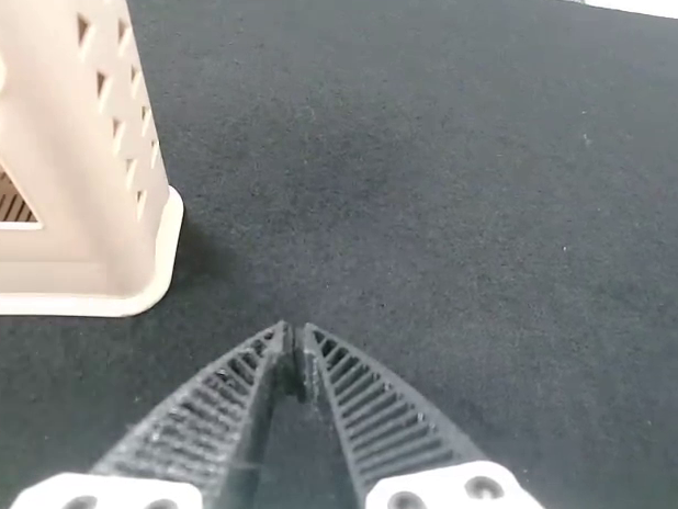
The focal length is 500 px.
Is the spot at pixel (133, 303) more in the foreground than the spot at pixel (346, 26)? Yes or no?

yes

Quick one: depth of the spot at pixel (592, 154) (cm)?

In this image, the depth of the spot at pixel (592, 154) is roughly 28 cm.

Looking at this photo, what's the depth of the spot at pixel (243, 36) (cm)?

Along the camera's viewing axis, the spot at pixel (243, 36) is 31 cm out.

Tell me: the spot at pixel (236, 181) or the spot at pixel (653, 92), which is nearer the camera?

Of the spot at pixel (236, 181) and the spot at pixel (653, 92), the lower depth value goes to the spot at pixel (236, 181).

